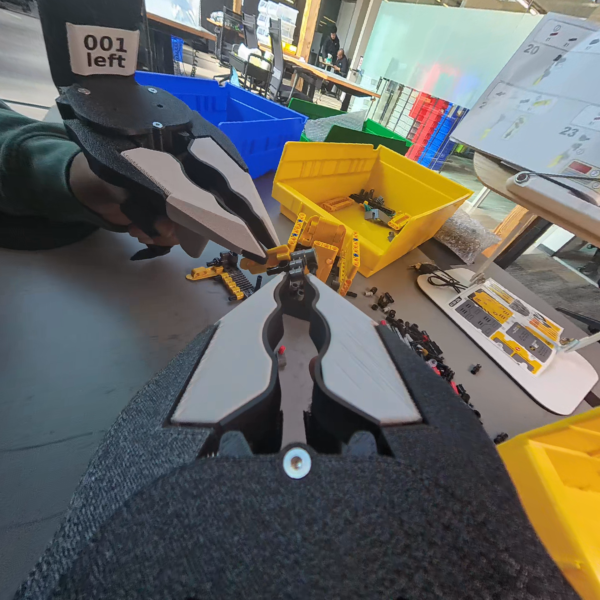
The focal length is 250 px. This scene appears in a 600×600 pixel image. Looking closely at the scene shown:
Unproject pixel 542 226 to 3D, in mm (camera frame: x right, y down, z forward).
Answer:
(1513, -461, 1569)

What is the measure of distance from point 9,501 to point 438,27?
5.91 meters

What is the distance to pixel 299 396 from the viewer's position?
20.9 centimetres

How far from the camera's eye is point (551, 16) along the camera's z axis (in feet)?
0.86

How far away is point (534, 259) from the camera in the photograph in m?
2.72

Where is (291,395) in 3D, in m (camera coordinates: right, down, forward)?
(-0.007, 0.079, 0.207)

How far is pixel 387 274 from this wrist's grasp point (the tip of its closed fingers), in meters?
0.26

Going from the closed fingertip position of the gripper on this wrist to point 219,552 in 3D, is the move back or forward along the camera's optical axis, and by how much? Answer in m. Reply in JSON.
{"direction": "back", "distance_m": 0.112}

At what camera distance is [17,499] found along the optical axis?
0.13 meters

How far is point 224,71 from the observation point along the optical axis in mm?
4148

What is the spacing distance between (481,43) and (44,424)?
538.5 centimetres

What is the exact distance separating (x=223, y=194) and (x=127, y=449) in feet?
0.52

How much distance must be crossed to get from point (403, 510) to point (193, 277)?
264 millimetres

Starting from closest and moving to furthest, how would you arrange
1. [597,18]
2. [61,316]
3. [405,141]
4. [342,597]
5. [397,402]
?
[342,597], [397,402], [61,316], [597,18], [405,141]

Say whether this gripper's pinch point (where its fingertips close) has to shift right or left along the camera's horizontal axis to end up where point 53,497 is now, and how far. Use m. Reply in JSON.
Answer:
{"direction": "left", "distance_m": 0.130}

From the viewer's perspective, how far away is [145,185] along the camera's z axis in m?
0.14

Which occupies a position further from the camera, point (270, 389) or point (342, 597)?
point (270, 389)

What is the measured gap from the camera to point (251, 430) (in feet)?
0.23

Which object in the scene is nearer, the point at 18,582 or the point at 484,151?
the point at 18,582

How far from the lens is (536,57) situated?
270 mm

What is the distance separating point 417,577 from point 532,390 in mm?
346

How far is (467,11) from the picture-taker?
342.0cm

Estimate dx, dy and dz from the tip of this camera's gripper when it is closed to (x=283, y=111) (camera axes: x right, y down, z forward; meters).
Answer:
(-0.036, -0.386, 0.383)

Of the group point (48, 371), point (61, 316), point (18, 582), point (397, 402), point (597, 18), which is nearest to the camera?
point (397, 402)

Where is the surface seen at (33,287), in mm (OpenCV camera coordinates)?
(-225, -10, 212)

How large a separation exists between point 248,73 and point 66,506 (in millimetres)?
2685

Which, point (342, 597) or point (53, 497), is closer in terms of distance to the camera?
point (342, 597)
